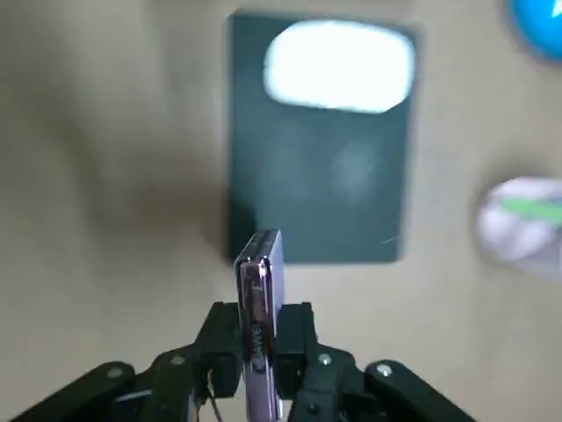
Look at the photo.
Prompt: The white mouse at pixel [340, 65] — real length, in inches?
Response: I'd guess 4.9 in.

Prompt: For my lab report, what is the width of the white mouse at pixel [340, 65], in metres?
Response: Around 0.069 m, I'd say.

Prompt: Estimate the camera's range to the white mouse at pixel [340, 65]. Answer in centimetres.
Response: The camera is 27.0 cm from the white mouse at pixel [340, 65].

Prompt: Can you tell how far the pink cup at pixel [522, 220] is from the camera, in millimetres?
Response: Estimated at 300 mm.

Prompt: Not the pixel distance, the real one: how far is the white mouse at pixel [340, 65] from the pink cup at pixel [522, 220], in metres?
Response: Best guess: 0.211 m.

